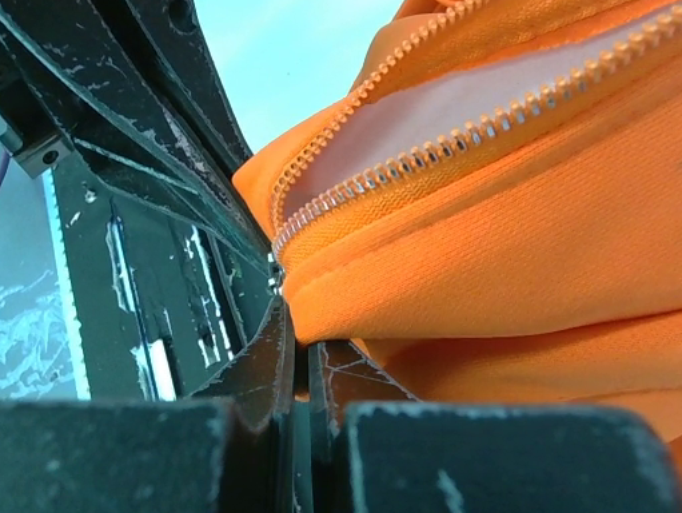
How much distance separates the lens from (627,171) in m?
0.108

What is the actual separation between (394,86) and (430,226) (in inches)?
1.43

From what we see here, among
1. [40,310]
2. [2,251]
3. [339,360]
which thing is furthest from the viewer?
[2,251]

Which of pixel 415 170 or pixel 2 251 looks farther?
pixel 2 251

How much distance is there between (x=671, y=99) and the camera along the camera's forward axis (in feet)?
0.339

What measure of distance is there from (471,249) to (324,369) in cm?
4.1

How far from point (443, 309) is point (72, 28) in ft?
0.358

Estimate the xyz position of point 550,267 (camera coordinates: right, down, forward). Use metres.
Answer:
(0.045, 0.002, 0.115)

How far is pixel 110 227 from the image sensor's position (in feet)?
1.197

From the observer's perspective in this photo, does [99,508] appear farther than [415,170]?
No

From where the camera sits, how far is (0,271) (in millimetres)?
410

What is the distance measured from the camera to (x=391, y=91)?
123 millimetres

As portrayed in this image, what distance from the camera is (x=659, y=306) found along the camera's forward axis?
12.9 cm

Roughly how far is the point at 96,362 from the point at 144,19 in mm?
277

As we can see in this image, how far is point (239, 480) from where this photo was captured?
4.0 cm

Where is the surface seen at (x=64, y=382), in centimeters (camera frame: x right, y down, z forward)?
(-19.3, 8.8, 35.3)

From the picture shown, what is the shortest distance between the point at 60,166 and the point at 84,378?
0.570ft

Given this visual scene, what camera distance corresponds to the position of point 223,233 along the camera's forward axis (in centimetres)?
17.0

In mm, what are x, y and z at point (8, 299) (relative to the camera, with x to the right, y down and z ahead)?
(-264, 35, 397)

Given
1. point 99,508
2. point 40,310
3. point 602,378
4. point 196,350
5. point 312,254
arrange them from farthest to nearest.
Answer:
point 40,310
point 196,350
point 602,378
point 312,254
point 99,508

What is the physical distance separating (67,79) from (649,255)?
0.142 m

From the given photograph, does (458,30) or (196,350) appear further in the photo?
(196,350)

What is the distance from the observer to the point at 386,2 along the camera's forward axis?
12.44 inches
